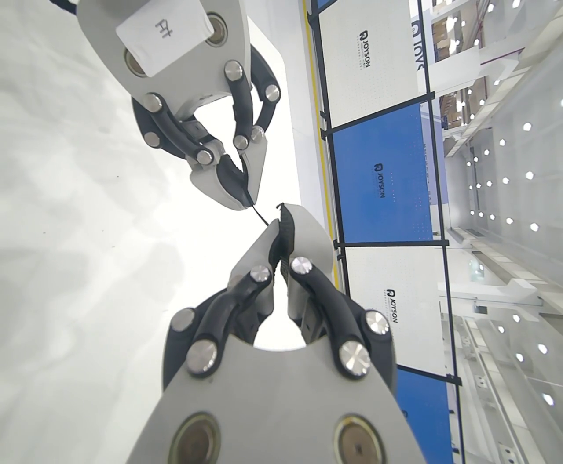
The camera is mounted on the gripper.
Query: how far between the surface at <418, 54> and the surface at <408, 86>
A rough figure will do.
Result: Best guess: 0.2 m.
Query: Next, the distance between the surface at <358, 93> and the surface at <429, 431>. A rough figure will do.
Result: Straight line: 2.7 m.
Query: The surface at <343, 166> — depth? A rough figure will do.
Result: The depth is 2.0 m.
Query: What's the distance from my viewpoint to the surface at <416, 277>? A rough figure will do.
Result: That's 1.5 m.
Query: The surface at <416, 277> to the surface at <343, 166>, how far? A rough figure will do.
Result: It comes to 1.2 m.
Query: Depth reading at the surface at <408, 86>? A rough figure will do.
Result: It's roughly 1.6 m from the lens.
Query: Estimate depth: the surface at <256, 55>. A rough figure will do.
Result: Its depth is about 0.1 m.
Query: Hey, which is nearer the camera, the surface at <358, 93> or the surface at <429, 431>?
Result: The surface at <429, 431> is closer.
